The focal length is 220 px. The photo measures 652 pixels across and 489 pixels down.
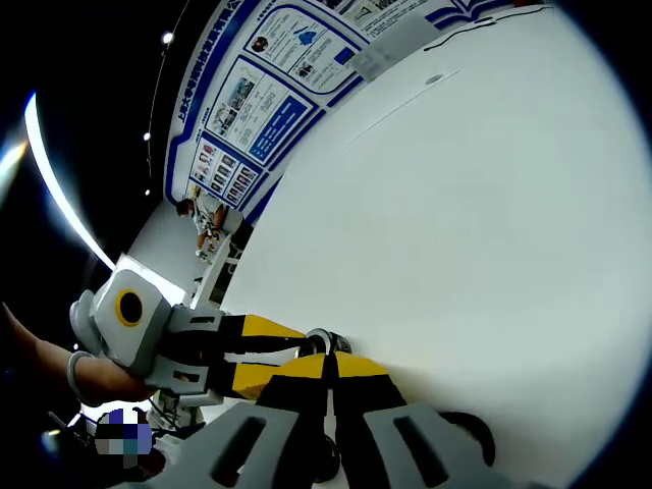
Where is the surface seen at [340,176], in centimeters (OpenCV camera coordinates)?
(1.7, -11.8, 32.4)

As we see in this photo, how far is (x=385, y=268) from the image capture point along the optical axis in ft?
0.502

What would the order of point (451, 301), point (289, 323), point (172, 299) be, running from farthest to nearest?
point (172, 299)
point (289, 323)
point (451, 301)

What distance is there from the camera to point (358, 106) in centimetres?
56.4

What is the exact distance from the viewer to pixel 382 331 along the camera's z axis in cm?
12.5

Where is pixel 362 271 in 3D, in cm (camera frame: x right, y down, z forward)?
(2.6, 1.6, 17.2)

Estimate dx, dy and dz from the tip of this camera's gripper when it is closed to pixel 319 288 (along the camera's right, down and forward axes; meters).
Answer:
(-0.014, -0.026, 0.082)

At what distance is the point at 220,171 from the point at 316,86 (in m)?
1.942

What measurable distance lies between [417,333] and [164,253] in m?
4.686

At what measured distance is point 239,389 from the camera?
105 millimetres

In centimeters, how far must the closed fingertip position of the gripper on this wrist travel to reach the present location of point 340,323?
3.4

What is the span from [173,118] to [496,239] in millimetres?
3530

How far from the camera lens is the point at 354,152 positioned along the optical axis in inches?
13.45

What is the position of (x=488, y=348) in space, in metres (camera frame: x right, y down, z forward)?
(0.071, 0.044, 0.071)

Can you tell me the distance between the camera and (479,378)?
6.6 centimetres

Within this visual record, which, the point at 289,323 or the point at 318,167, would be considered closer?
the point at 289,323

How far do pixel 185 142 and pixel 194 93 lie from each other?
866 millimetres

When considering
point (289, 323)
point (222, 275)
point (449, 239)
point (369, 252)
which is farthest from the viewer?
point (222, 275)

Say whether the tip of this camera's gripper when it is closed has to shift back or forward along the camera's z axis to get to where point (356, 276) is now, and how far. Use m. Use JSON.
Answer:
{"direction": "forward", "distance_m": 0.049}

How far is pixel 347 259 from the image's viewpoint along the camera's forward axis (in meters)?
0.196

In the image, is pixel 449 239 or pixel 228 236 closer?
pixel 449 239

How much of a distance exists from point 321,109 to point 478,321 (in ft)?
7.729

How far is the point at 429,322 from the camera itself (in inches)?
4.10

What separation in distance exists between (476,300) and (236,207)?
3825 mm

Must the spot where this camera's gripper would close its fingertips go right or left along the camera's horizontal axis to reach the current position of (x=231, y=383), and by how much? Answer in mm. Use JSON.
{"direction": "left", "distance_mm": 68}

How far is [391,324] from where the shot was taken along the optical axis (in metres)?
0.123
